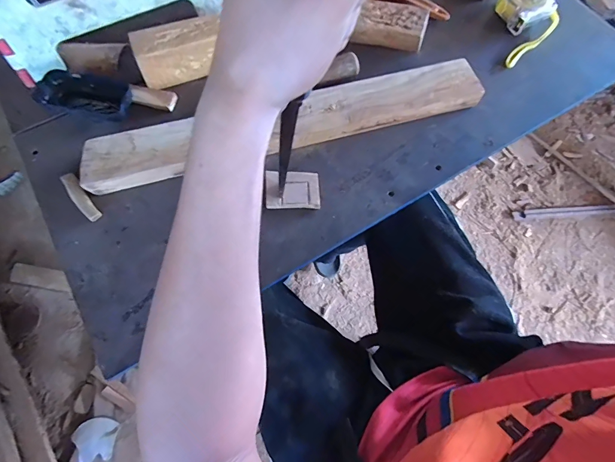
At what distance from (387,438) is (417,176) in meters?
0.31

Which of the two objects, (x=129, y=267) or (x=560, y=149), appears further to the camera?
(x=560, y=149)

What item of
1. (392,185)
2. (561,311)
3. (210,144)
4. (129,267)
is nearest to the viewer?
(210,144)

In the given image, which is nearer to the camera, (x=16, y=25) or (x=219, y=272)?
(x=219, y=272)

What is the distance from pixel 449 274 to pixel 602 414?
31.1 centimetres

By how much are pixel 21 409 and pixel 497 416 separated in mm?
1091

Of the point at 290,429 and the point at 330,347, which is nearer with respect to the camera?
the point at 290,429

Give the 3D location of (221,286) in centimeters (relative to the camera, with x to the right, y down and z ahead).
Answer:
(-4.9, 3.2, 20.0)

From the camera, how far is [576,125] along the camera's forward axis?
4.475 feet

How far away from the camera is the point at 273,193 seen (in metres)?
0.40

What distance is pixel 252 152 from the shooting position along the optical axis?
190 mm

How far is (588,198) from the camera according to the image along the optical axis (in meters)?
1.26

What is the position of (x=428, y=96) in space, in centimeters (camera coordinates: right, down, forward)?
(14.8, -16.5, 43.0)

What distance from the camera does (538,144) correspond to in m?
1.33

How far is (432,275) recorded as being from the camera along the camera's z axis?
52.3cm

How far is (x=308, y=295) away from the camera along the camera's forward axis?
1.10 metres

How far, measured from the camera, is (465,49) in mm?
470

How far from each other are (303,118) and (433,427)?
1.229 feet

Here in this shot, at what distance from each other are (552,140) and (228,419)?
156.3 centimetres

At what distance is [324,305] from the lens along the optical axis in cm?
109.1

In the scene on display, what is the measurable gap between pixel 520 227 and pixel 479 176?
0.23 metres

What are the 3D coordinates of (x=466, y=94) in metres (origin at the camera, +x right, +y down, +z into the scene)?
(0.197, -0.168, 0.434)

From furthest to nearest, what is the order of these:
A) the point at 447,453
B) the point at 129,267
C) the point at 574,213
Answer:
the point at 574,213 > the point at 129,267 > the point at 447,453
